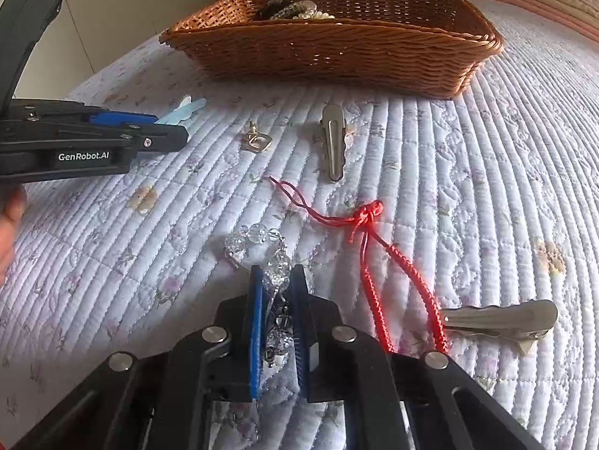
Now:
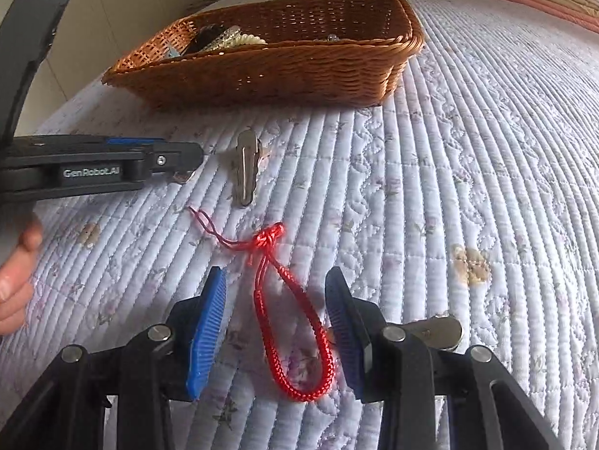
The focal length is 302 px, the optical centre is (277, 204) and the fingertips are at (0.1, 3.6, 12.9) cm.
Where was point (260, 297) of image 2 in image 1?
[368, 276]
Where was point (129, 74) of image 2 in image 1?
[193, 34]
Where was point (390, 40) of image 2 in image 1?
[478, 37]
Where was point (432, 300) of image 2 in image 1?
[524, 286]
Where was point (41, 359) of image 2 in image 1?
[72, 343]
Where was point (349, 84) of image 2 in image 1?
[430, 74]
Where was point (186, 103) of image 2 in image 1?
[251, 74]
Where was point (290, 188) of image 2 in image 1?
[381, 167]
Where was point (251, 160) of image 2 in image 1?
[339, 135]
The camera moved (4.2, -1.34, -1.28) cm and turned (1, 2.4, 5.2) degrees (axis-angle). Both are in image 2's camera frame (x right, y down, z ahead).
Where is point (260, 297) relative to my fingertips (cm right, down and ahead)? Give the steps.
Match in image 1: (368, 276)
Lens distortion: small
With the camera's turn undone = (368, 276) rotated by (-1, -2.4, -5.2) degrees = (361, 273)
Disparity in x = 361 − 260 = 101 px
Pixels from centre = 361 − 277 = 84 px
Depth = (focal length × move right − pixels from centre × move ahead) / disparity = (302 × 4.2 − 84 × (-1.28)) / 101 = (1268.4 − (-107.52)) / 101 = 1375.92 / 101 = 13.6 cm
Right of the camera = (x − centre x) × depth / focal length = (260 − 277) × 13.6 / 302 = -0.8 cm
Down from the camera = (y − centre y) × depth / focal length = (297 − 204) × 13.6 / 302 = 4.2 cm
From the fingertips = (right, down, depth) − fingertips = (-0.8, 4.2, 13.6) − (0.1, 3.6, 12.9) = (-0.9, 0.6, 0.7) cm
Between the fingers? maybe
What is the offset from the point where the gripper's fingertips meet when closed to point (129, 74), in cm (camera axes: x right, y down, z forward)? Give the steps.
Match in image 1: (193, 34)
Lens distortion: too large to triangulate
Depth ≈ 21.8 cm
Right of the camera ≈ -12.7 cm
Down from the camera ≈ -11.1 cm
From the fingertips = (right, down, depth) − fingertips = (-12.7, -11.1, 21.8) − (0.1, 3.6, 12.9) = (-12.8, -14.7, 8.9) cm
Between the fingers? no
